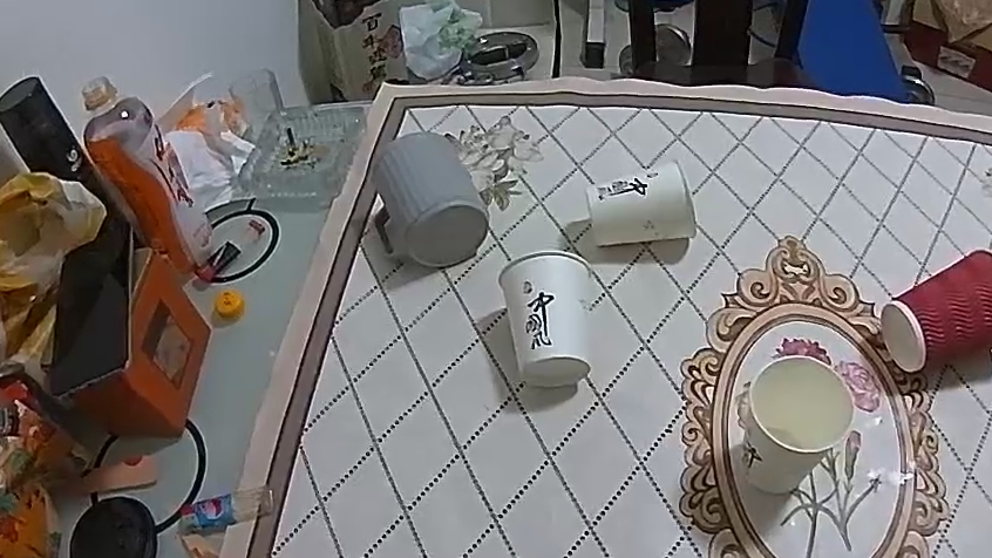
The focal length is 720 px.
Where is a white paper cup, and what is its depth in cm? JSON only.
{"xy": [542, 287], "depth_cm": 56.7}
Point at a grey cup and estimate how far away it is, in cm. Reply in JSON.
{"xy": [432, 223], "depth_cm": 62.6}
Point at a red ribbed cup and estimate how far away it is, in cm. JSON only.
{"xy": [959, 313], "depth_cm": 51.2}
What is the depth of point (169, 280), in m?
0.582
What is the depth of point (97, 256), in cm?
55.7
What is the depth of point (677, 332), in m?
0.609
